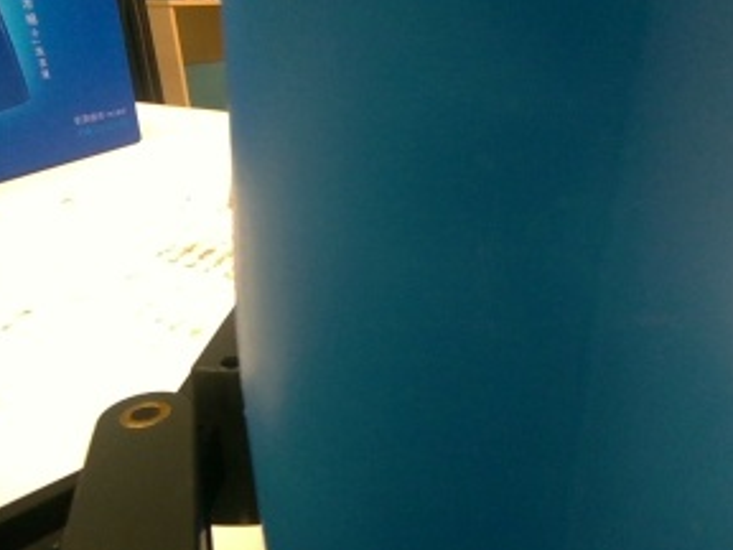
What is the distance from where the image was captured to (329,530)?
64 millimetres

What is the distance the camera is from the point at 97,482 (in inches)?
2.86

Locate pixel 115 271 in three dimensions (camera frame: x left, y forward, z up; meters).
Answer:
(0.133, 0.301, 0.002)

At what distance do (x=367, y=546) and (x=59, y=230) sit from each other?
13.91 inches

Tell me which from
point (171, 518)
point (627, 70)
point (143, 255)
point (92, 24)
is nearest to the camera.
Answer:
point (627, 70)

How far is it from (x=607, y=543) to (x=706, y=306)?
1.03 inches

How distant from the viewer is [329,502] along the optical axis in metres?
0.063

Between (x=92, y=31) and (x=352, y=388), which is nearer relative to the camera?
(x=352, y=388)

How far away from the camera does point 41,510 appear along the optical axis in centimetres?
7.9

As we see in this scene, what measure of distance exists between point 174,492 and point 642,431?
0.184ft

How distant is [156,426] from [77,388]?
150mm

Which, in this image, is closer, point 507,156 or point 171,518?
point 507,156

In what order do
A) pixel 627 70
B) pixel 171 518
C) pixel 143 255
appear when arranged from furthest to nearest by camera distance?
1. pixel 143 255
2. pixel 171 518
3. pixel 627 70

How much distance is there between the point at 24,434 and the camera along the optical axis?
0.629ft

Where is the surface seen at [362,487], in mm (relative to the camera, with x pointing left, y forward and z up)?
(0, 60, -23)

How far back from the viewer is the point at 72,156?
0.464 metres

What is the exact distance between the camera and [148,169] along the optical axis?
0.452 meters

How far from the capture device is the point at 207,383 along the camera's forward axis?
0.304 feet

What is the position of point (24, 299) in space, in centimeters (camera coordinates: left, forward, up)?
(16.9, 27.9, -1.2)

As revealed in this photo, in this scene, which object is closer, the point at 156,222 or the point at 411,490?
the point at 411,490

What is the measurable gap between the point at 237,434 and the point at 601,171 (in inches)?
2.86

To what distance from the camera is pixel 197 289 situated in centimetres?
27.9

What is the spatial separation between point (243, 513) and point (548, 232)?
7.4 centimetres
